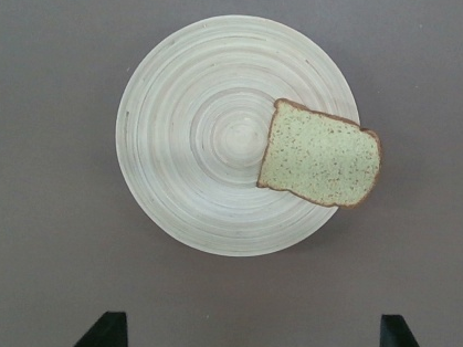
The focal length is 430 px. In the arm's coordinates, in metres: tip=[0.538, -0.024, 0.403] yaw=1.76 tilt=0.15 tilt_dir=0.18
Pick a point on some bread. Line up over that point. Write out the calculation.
Bread: at (322, 158)
Going straight down, the gripper lands at: (274, 138)
Error right in the image ≈ 0.057 m
Error up in the image ≈ -0.021 m
Image right, in the arm's axes = (cos(yaw), sin(yaw)) = (cos(1.76), sin(1.76)) = (-0.188, 0.982)
Image up, in the arm's axes = (-sin(yaw), cos(yaw)) = (-0.982, -0.188)
Move = error right × image right + error up × image up = 0.057 × (-0.188, 0.982) + (-0.021) × (-0.982, -0.188) = (0.010, 0.060) m
New position = tip + move = (0.538, -0.024) + (0.010, 0.060) = (0.548, 0.036) m
Distance to move = √(0.010² + 0.060²) = 0.061 m
Lined up before moving (within 0.02 m)? 0.061 ≥ 0.02, so no
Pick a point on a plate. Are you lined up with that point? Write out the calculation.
Plate: at (197, 106)
Going straight down, the gripper lands at: (274, 138)
Error right in the image ≈ -0.097 m
Error up in the image ≈ 0.040 m
Image right, in the arm's axes = (cos(yaw), sin(yaw)) = (cos(1.76), sin(1.76)) = (-0.188, 0.982)
Image up, in the arm's axes = (-sin(yaw), cos(yaw)) = (-0.982, -0.188)
Move = error right × image right + error up × image up = -0.097 × (-0.188, 0.982) + 0.040 × (-0.982, -0.188) = (-0.021, -0.103) m
New position = tip + move = (0.538, -0.024) + (-0.021, -0.103) = (0.517, -0.127) m
Distance to move = √((-0.021)² + (-0.103)²) = 0.105 m
Lined up (within 0.02 m)? 0.105 ≥ 0.02, so no
